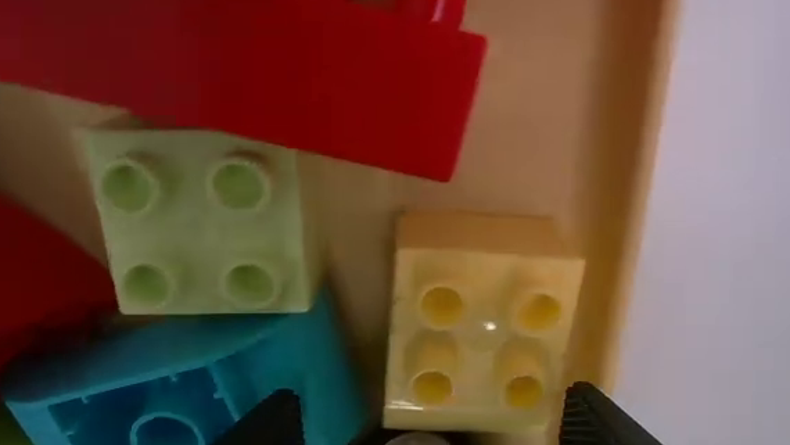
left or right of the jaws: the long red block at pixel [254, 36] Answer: left
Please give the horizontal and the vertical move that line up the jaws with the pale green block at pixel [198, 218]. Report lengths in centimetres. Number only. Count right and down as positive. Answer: -3.7, -3.5
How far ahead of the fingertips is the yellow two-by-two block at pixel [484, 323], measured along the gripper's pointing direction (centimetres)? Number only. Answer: 0.7
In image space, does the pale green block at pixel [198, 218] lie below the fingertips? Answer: no
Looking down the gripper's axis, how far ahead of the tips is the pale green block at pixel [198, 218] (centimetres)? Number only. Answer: 0.7
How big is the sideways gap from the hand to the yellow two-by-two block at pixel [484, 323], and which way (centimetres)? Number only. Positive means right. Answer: 0.9
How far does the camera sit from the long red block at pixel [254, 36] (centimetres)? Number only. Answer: 6.5
